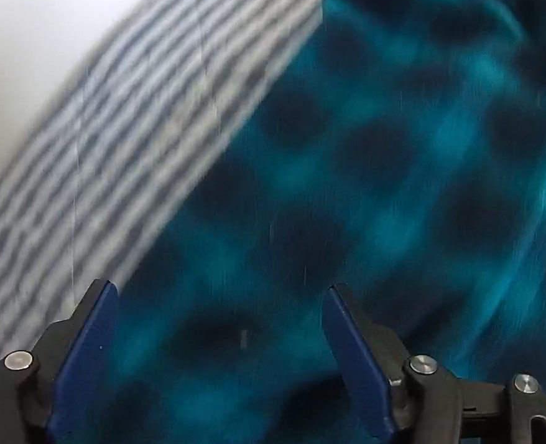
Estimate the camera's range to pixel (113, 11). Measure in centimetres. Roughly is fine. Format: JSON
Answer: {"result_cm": 33}
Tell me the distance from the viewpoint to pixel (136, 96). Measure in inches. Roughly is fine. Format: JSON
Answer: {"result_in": 10}
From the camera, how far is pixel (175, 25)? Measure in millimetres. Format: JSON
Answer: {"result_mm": 285}
